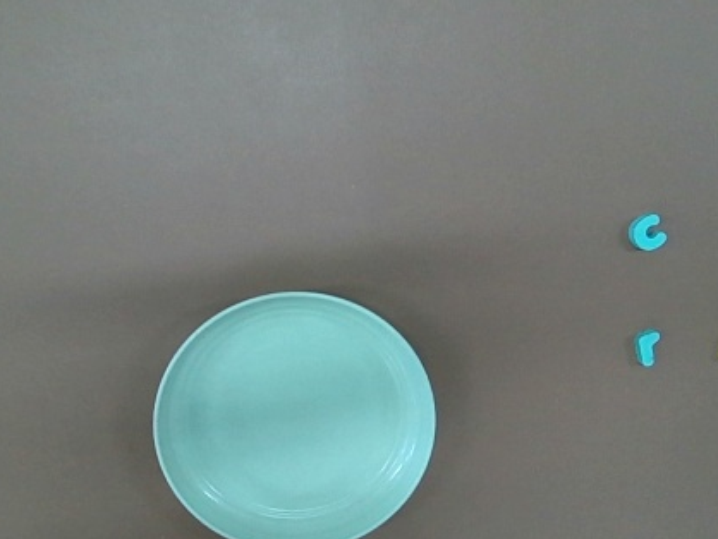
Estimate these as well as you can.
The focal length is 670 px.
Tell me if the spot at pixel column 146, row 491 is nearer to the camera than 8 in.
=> no
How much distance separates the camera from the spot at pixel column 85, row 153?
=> From where the picture was taken, the spot at pixel column 85, row 153 is about 17.0 in away.
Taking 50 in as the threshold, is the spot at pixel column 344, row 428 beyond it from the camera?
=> no
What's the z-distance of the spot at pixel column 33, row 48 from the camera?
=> The estimated depth of the spot at pixel column 33, row 48 from the camera is 16.4 in.
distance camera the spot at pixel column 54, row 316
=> Along the camera's viewing axis, the spot at pixel column 54, row 316 is 17.5 in out.
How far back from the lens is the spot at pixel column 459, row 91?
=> The camera is separated from the spot at pixel column 459, row 91 by 18.0 in.
